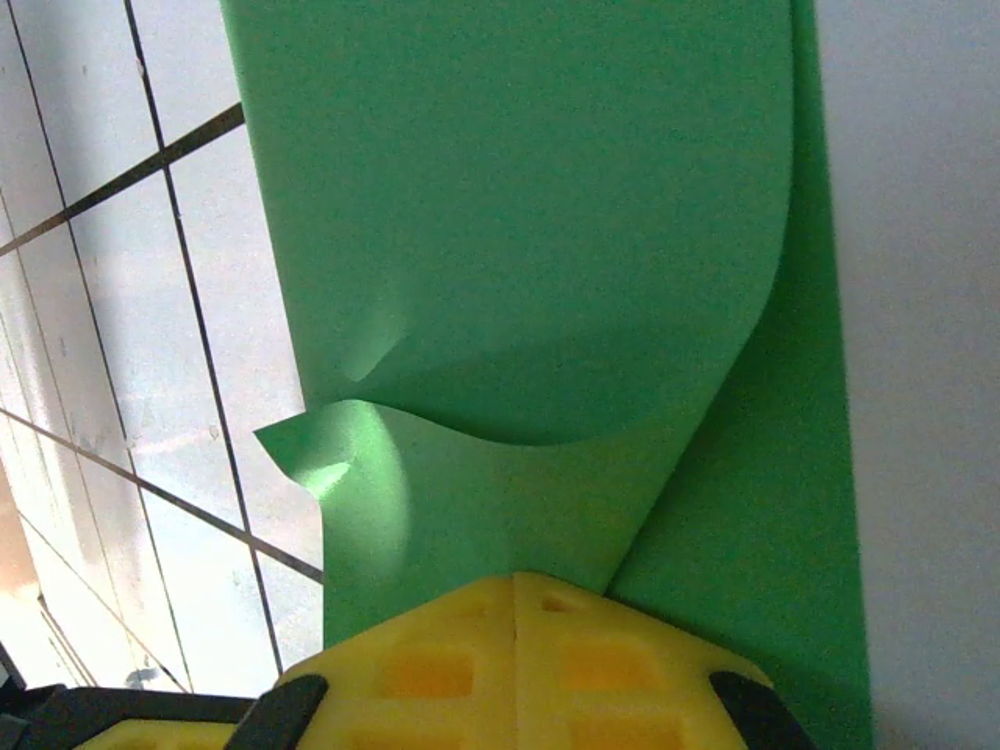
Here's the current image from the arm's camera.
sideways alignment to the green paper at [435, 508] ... left 1.3cm
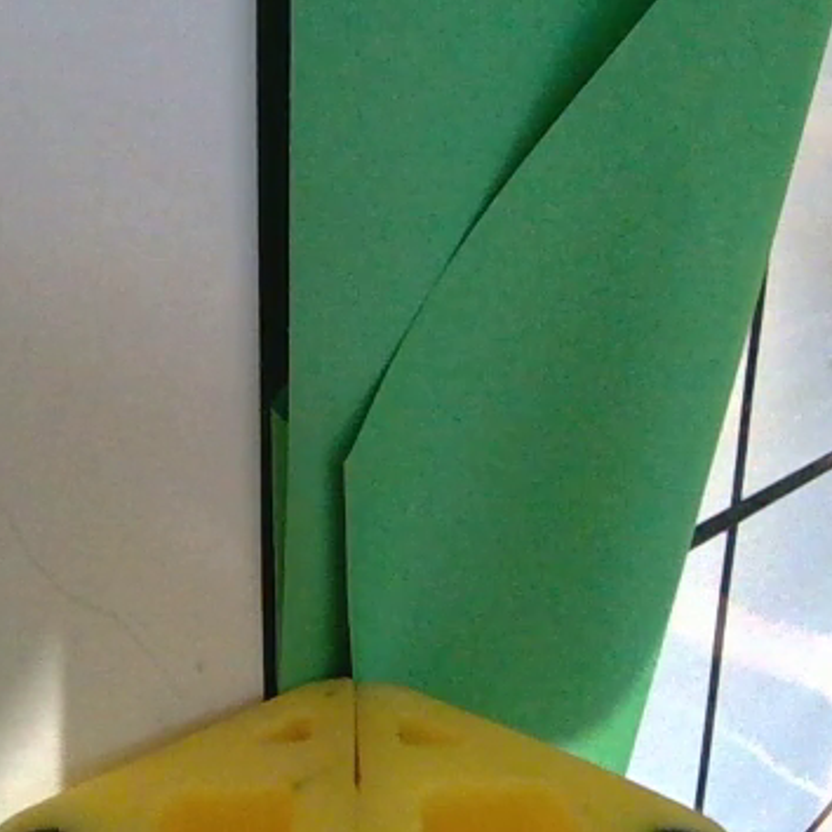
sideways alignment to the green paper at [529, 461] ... right 2.0cm
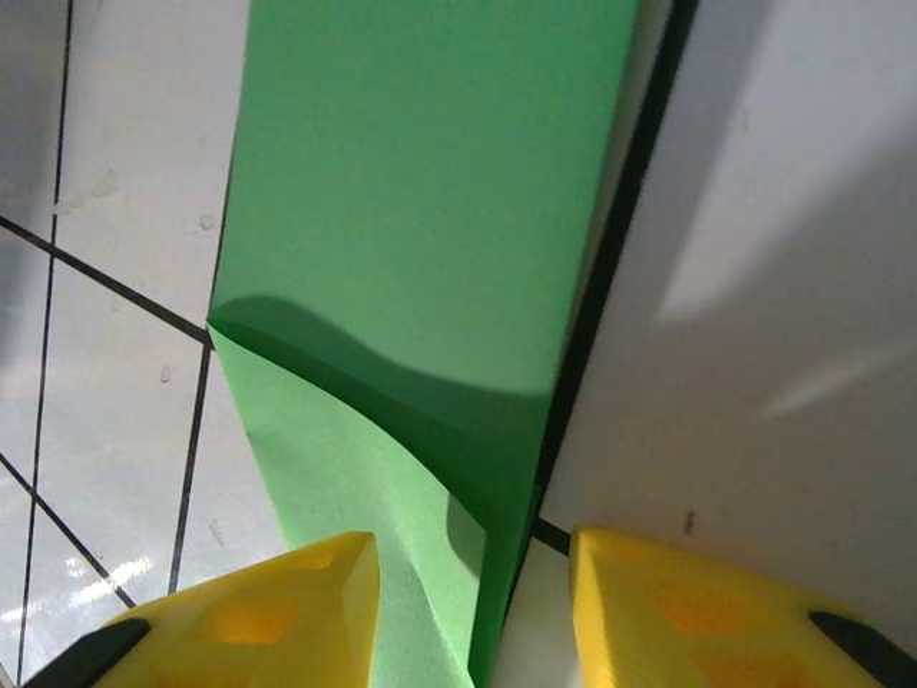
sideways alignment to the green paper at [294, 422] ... left 4.0cm
